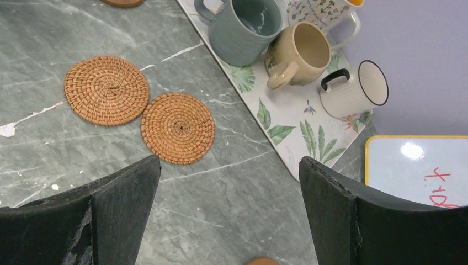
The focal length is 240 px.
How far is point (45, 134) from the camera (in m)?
0.276
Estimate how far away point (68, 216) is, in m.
0.070
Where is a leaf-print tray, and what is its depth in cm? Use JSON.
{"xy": [306, 133], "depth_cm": 45.9}
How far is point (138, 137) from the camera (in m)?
0.322
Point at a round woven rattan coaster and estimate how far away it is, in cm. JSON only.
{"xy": [106, 86], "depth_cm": 31.2}
